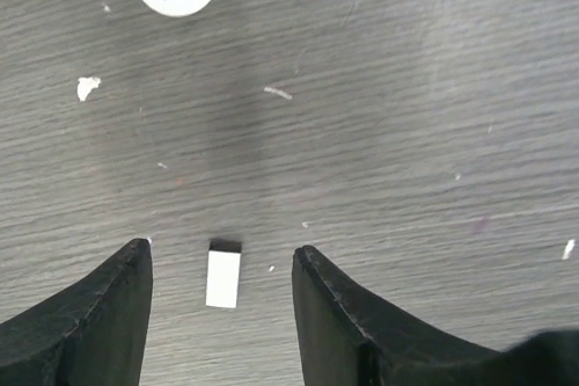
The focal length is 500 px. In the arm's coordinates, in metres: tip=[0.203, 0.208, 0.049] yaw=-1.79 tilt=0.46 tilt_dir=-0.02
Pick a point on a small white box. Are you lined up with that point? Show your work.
Small white box: at (221, 260)
Going straight down, the gripper lands at: (233, 200)
Error right in the image ≈ -0.004 m
Error up in the image ≈ -0.024 m
Image right, in the arm's axes = (cos(yaw), sin(yaw)) = (cos(-1.79), sin(-1.79)) = (-0.217, -0.976)
Image up, in the arm's axes = (-sin(yaw), cos(yaw)) = (0.976, -0.217)
Move = error right * image right + error up * image up = -0.004 * (-0.217, -0.976) + (-0.024) * (0.976, -0.217) = (-0.023, 0.009) m
New position = tip + move = (0.203, 0.208) + (-0.023, 0.009) = (0.180, 0.217) m
Distance to move = sqrt((-0.023)^2 + 0.009^2) = 0.025 m
Lined up (within 0.02 m)? 0.025 >= 0.02, so no
